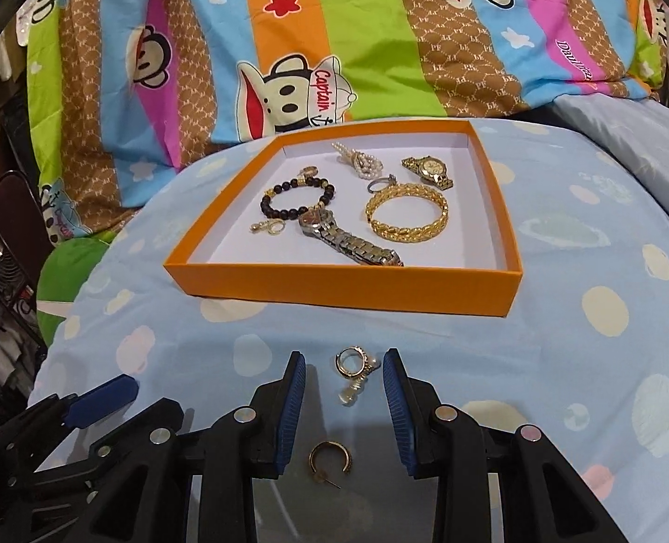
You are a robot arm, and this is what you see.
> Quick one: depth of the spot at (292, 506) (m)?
0.087 m
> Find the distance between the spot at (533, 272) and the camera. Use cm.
13.6 cm
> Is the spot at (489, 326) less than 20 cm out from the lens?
Yes
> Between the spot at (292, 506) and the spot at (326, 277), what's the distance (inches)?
4.1 in
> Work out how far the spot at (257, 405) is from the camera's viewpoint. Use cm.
8.3 cm
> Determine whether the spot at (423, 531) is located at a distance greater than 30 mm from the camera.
Yes
